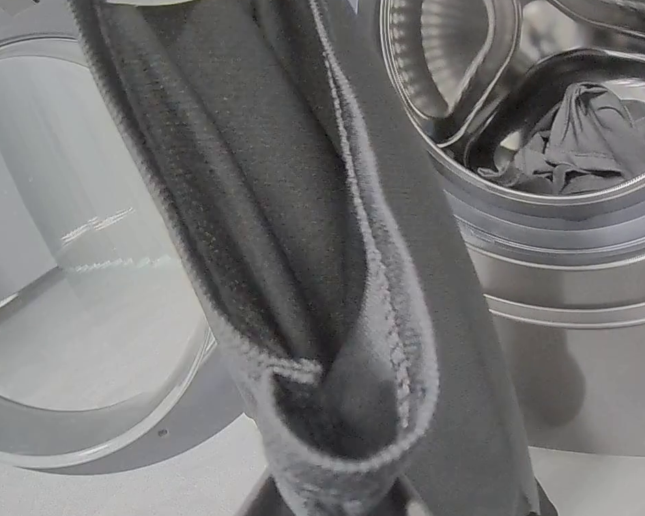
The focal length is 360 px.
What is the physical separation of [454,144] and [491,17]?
209 mm

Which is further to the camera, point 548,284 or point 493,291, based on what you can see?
point 493,291

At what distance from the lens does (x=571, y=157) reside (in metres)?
0.328

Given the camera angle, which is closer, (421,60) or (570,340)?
(570,340)

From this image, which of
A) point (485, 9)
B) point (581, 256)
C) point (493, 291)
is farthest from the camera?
point (485, 9)

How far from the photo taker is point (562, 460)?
0.374m

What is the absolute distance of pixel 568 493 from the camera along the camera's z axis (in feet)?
1.109

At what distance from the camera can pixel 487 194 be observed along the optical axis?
33.1cm

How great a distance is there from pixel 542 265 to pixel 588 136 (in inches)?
6.73

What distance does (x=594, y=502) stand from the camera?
0.313 m

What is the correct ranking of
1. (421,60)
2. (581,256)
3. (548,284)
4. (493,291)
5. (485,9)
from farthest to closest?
(421,60) > (485,9) > (493,291) > (548,284) > (581,256)

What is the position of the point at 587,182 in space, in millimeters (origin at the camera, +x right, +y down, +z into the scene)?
(279, -75, 315)

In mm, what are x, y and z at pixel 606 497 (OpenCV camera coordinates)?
(336, 295, 309)

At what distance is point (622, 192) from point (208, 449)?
0.748 meters

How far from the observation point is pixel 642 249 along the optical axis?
0.215 meters

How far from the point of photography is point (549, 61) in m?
0.389

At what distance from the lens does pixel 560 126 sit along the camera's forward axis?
33.8cm

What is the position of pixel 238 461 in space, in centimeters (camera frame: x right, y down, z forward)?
(-15.0, 36.7, 58.7)

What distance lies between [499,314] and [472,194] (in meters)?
0.121

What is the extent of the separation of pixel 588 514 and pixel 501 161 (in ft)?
1.675

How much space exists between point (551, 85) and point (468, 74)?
0.125 meters

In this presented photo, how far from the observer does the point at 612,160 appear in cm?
29.6

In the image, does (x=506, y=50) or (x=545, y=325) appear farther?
(x=506, y=50)
